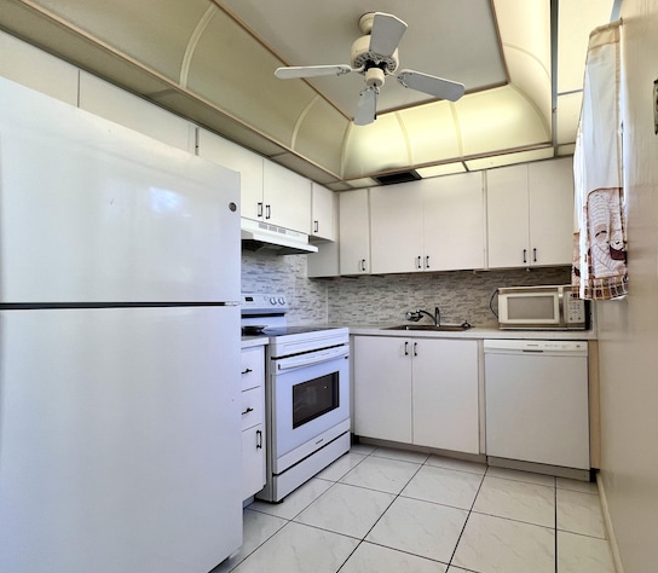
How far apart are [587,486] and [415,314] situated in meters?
1.73

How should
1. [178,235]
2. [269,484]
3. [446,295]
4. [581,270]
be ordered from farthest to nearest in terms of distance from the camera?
1. [446,295]
2. [269,484]
3. [581,270]
4. [178,235]

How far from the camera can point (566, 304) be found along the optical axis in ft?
9.04

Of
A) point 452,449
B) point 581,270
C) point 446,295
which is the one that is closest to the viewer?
point 581,270

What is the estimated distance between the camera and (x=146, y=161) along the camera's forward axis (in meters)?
1.43

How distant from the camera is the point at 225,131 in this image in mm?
2542

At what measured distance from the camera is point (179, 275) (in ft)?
5.06

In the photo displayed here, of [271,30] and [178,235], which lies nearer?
[178,235]

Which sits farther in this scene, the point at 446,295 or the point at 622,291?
the point at 446,295

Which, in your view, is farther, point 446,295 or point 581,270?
point 446,295

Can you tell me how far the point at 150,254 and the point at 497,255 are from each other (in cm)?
255

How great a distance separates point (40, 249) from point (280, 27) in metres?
1.57

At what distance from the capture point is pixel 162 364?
1.46 metres

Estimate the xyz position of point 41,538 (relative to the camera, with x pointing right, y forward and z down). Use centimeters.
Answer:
(-78, 111, 69)

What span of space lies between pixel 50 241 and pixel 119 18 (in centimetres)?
115

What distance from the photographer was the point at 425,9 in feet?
6.27

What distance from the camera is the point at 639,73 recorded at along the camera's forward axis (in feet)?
3.90

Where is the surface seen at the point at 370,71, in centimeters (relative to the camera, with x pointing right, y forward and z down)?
(20, 188, -99)

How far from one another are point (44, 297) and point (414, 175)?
2.81 metres

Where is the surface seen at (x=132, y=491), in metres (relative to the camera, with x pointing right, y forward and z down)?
(-0.64, 1.34, 0.67)

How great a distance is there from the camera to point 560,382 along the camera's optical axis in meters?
2.52

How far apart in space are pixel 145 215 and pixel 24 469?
2.68 feet

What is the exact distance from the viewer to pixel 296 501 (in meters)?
2.32
